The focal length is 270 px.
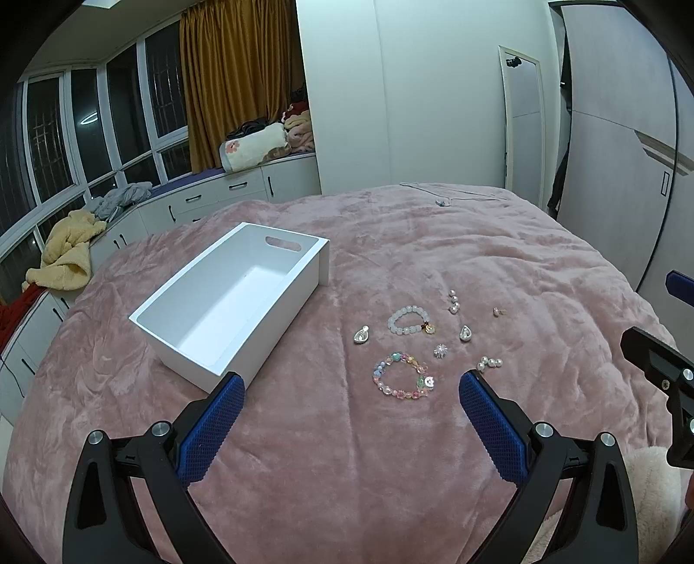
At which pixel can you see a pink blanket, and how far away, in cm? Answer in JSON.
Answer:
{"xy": [434, 456], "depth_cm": 25.7}

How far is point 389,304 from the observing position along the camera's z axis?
0.450 meters

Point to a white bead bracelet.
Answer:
(407, 320)

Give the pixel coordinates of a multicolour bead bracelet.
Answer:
[404,375]

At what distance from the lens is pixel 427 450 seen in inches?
10.38

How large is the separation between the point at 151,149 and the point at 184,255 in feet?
7.146

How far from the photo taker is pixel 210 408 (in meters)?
0.078

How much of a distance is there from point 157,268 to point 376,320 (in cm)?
65.0

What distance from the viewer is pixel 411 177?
1396 mm

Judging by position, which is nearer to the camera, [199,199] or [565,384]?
[565,384]

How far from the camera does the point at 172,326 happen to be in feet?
1.141

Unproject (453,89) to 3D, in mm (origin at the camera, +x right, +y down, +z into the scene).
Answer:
(584, -1186, 1074)

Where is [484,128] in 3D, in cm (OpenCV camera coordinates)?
(82.5, -104.7, 123.4)

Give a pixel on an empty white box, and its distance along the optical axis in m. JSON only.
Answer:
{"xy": [243, 295], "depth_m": 0.469}

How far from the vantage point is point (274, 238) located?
47.2cm

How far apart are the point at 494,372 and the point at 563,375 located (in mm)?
122

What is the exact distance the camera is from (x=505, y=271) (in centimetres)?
48.6

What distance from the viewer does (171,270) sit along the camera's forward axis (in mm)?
583

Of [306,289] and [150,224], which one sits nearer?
[306,289]

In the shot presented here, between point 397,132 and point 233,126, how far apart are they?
1372 mm

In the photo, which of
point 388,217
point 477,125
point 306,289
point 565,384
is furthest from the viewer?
point 477,125
